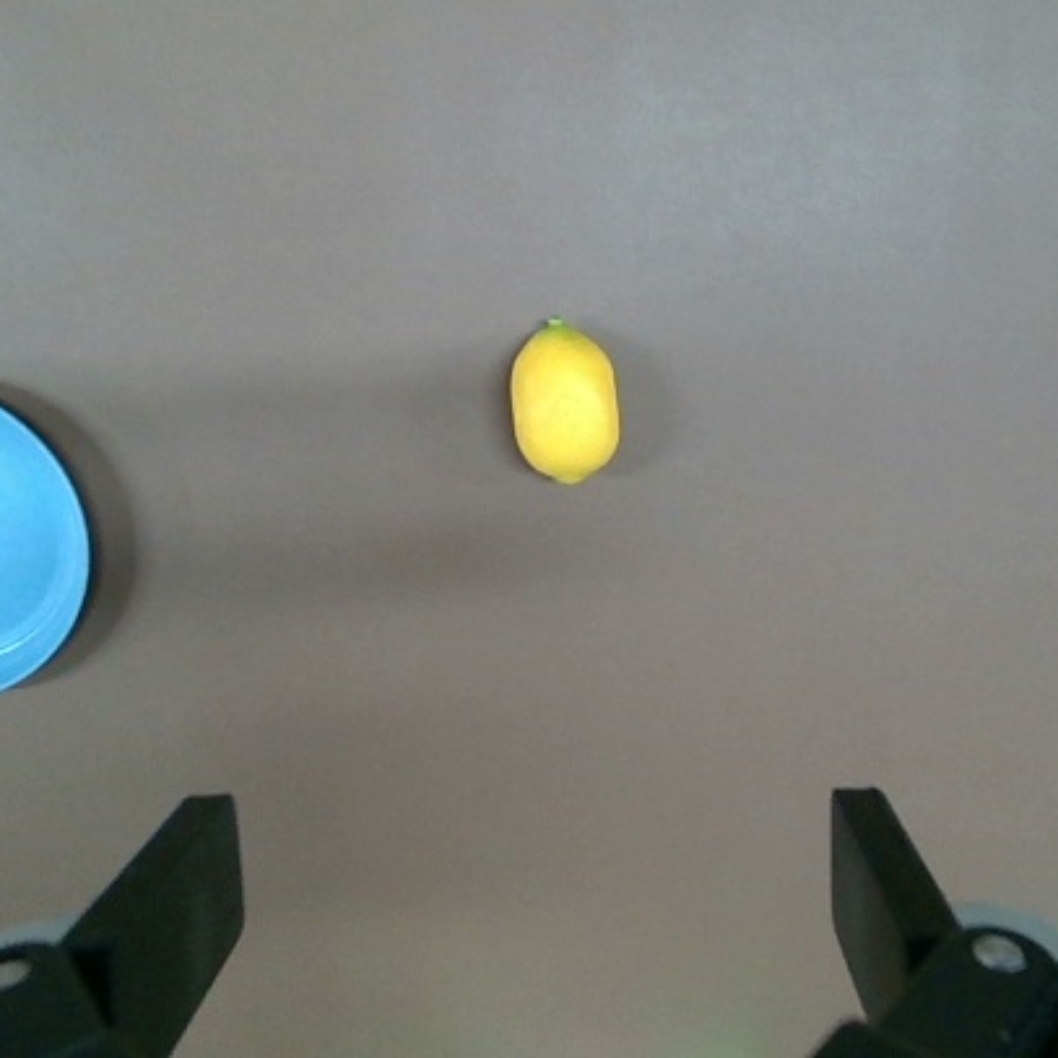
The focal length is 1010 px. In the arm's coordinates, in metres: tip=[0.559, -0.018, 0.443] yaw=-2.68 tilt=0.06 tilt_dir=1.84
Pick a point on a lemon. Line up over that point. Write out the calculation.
Lemon: at (565, 409)
Going straight down, the gripper lands at: (584, 428)
Offset right in the image ≈ -0.009 m
Offset up in the image ≈ 0.010 m
Image right, in the arm's axes = (cos(yaw), sin(yaw)) = (cos(-2.68), sin(-2.68)) = (-0.895, -0.445)
Image up, in the arm's axes = (-sin(yaw), cos(yaw)) = (0.445, -0.895)
Move = offset right · image right + offset up · image up = -0.009 · (-0.895, -0.445) + 0.010 · (0.445, -0.895) = (0.013, -0.005) m
Target = tip + move = (0.559, -0.018) + (0.013, -0.005) = (0.572, -0.023) m
Length of the move = √(0.013² + (-0.005)²) = 0.014 m
Lined up to begin with (within 0.02 m)? 0.014 < 0.02, so yes
